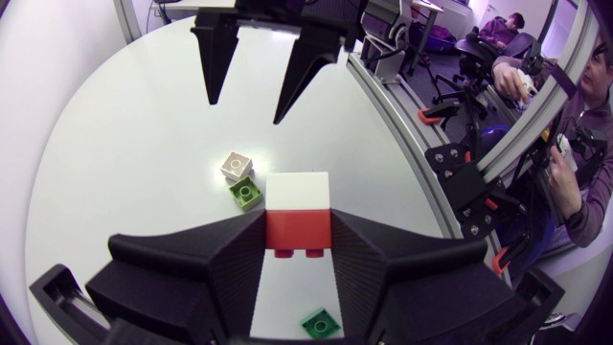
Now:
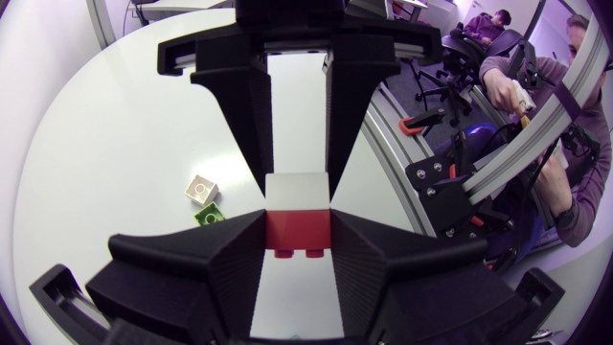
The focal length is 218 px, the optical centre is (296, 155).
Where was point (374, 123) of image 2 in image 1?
[396, 112]
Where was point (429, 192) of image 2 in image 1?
[447, 174]
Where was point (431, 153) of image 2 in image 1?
[448, 141]
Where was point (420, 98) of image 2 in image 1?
[437, 101]
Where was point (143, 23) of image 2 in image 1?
[165, 21]
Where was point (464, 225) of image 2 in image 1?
[479, 206]
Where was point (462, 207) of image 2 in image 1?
[477, 185]
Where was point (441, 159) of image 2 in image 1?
[457, 146]
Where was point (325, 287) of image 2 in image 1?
hidden
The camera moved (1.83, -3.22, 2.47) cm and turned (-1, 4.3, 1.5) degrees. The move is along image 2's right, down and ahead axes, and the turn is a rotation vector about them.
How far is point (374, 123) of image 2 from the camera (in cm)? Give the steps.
Same point in image 1: (396, 112)
Lens distortion: too large to triangulate
Depth ~ 31.3 cm
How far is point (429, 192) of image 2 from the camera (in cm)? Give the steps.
Same point in image 1: (447, 174)
Lens distortion: too large to triangulate
Depth ~ 24.3 cm
